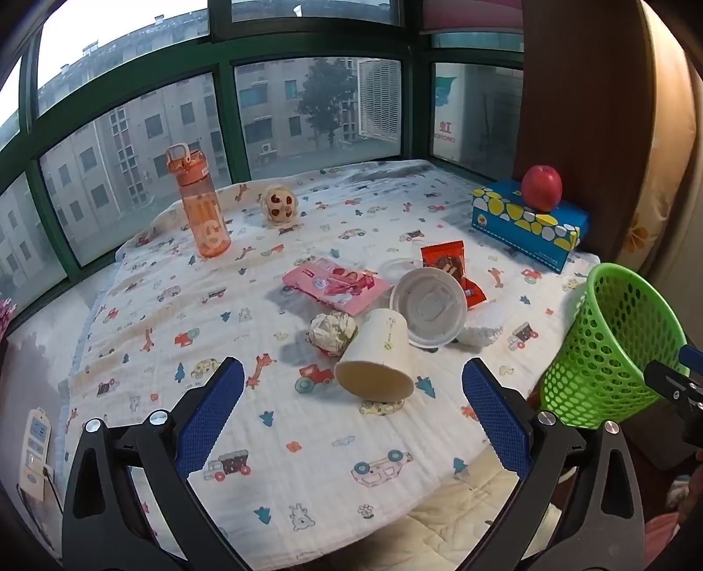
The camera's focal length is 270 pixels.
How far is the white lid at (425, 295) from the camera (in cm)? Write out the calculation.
Physical size: about 9.5 cm
Endpoints: (411, 270), (450, 341)
Size in pixels = sqrt((450 - 411)^2 + (341 - 270)^2) = 81 px
Distance = focal length * physical size / size in pixels = 270 * 9.5 / 81 = 31.7 cm
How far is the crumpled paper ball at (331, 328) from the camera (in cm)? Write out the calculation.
Physical size: about 4.9 cm
Endpoints: (319, 349), (343, 312)
Size in pixels = sqrt((343 - 319)^2 + (349 - 312)^2) = 44 px
Distance = focal length * physical size / size in pixels = 270 * 4.9 / 44 = 30.1 cm
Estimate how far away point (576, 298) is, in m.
0.33
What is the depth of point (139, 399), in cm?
25.3
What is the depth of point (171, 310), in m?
0.38
